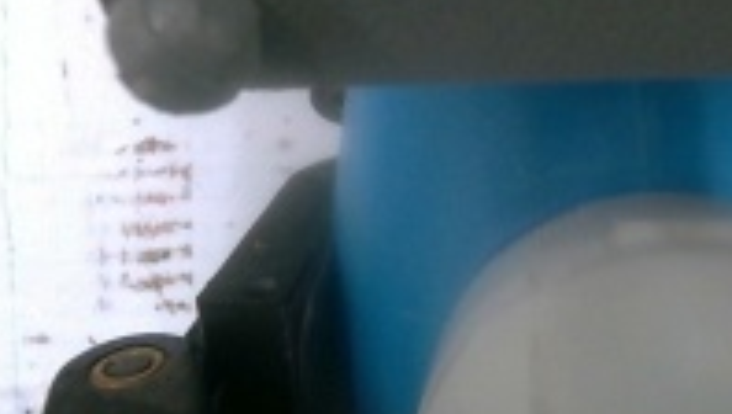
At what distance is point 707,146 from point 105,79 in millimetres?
313

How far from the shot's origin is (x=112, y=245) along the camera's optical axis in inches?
13.93

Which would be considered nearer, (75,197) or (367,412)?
(367,412)

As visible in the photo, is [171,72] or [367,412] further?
[367,412]

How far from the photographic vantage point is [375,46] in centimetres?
5.7

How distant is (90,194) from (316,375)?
0.292 metres

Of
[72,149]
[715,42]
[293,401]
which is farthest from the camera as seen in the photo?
[72,149]

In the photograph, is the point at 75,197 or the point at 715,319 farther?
the point at 75,197

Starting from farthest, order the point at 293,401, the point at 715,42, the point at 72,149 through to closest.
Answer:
1. the point at 72,149
2. the point at 293,401
3. the point at 715,42

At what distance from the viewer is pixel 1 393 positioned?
370 mm

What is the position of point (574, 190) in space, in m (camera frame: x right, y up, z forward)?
(0.019, 0.001, 0.072)

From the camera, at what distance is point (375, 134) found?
0.085m

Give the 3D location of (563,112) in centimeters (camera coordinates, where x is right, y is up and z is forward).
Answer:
(1.9, 0.9, 7.3)

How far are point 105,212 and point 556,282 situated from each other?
0.315 metres

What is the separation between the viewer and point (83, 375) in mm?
78

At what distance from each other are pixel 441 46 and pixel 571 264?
0.066 ft

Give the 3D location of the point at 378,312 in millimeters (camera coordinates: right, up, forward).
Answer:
(2, -11, 84)

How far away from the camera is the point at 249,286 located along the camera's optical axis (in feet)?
0.258

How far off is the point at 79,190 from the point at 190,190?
47mm

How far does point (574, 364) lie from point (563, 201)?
2.0 centimetres

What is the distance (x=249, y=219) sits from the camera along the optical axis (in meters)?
0.340

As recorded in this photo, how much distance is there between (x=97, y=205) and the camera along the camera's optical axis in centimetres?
35.3

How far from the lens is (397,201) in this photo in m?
0.082
